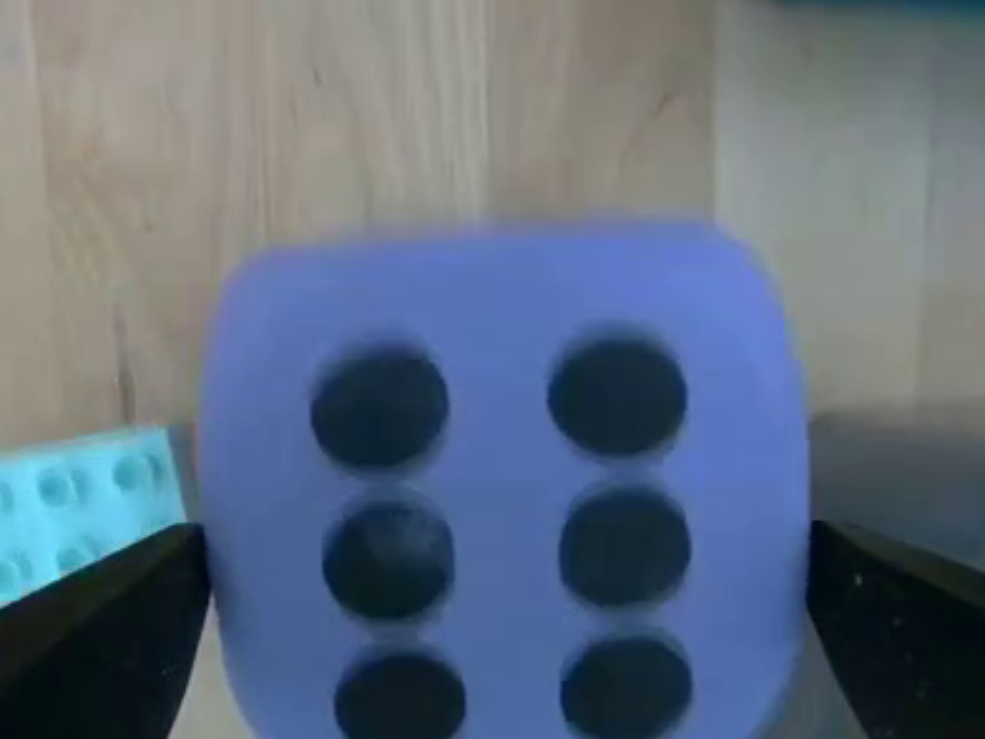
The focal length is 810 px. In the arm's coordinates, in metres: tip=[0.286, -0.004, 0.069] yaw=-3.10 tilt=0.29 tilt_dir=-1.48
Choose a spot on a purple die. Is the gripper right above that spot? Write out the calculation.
Purple die: at (503, 433)
Where the gripper would land: (503, 552)
Gap right in the picture ≈ -0.001 m
Gap up in the picture ≈ 0.017 m
Picture right, in the arm's axes = (cos(yaw), sin(yaw)) = (cos(-3.10), sin(-3.10)) = (-0.999, -0.042)
Picture up, in the arm's axes = (-sin(yaw), cos(yaw)) = (0.042, -0.999)
Move = gap right × picture right + gap up × picture up = -0.001 × (-0.999, -0.042) + 0.017 × (0.042, -0.999) = (0.002, -0.017) m
New position = tip + move = (0.286, -0.004) + (0.002, -0.017) = (0.288, -0.021) m
Distance to move = √(0.002² + (-0.017)²) = 0.017 m
Lined up (within 0.02 m)? 0.017 < 0.02, so yes
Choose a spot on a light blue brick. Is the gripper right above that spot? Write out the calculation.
Light blue brick: at (1, 521)
Where the gripper would land: (503, 552)
Gap right in the picture ≈ -0.099 m
Gap up in the picture ≈ -0.009 m (measured parallel to the ground, though from here the point appears above the landing spot)
Picture right, in the arm's axes = (cos(yaw), sin(yaw)) = (cos(-3.10), sin(-3.10)) = (-0.999, -0.042)
Picture up, in the arm's axes = (-sin(yaw), cos(yaw)) = (0.042, -0.999)
Move = gap right × picture right + gap up × picture up = -0.099 × (-0.999, -0.042) + (-0.009) × (0.042, -0.999) = (0.099, 0.013) m
New position = tip + move = (0.286, -0.004) + (0.099, 0.013) = (0.385, 0.009) m
Distance to move = √(0.099² + 0.013²) = 0.100 m
Lined up (within 0.02 m)? 0.100 ≥ 0.02, so no
